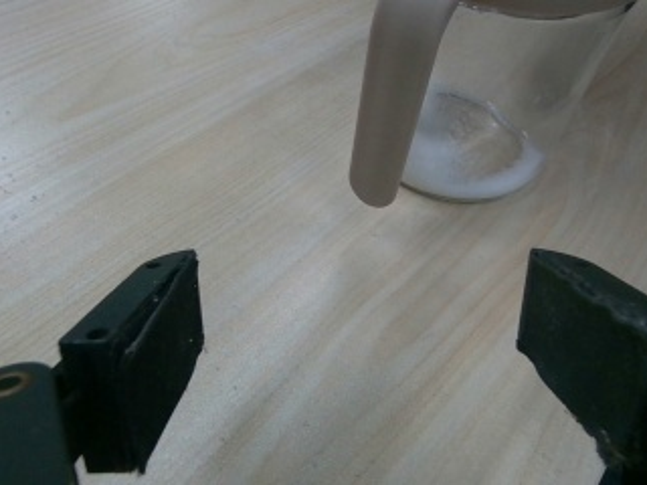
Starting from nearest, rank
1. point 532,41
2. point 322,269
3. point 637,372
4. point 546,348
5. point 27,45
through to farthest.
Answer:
point 637,372 < point 546,348 < point 532,41 < point 322,269 < point 27,45

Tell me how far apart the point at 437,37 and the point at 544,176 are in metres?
0.115

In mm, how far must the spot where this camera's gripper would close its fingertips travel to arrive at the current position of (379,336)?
40

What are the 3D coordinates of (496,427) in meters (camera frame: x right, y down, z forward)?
(0.051, 0.055, 0.129)

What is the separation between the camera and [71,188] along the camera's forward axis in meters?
0.179

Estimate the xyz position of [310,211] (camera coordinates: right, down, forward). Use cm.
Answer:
(-0.5, -1.3, 17.6)

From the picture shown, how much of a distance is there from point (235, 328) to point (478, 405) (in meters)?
0.080

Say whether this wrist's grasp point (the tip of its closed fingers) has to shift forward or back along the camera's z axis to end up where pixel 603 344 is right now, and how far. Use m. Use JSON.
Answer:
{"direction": "back", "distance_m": 0.043}

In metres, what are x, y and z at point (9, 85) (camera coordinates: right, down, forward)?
(-0.156, -0.078, 0.218)

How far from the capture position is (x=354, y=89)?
22.4 cm

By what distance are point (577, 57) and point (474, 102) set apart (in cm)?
6.6

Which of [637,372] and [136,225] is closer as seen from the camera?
[637,372]

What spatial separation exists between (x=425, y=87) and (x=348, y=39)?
0.160 metres

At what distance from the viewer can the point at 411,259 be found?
163mm

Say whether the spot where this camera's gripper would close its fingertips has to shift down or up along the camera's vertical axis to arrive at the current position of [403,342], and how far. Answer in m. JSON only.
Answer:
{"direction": "down", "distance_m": 0.025}

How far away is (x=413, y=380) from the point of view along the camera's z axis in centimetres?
13.6

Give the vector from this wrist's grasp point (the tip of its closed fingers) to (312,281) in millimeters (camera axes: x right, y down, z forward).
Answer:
(-15, 6, 43)

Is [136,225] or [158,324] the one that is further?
[136,225]

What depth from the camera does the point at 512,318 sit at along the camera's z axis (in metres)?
0.150

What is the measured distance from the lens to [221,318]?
0.147 m

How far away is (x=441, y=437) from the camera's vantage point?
127mm

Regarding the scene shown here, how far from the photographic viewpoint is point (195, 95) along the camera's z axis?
0.711 feet

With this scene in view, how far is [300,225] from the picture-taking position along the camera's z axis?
17.1 cm

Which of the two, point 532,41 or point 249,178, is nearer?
point 532,41

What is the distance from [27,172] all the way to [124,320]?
15.4 cm

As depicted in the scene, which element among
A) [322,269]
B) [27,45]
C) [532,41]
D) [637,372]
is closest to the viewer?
[637,372]

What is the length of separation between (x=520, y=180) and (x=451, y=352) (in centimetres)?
8.6
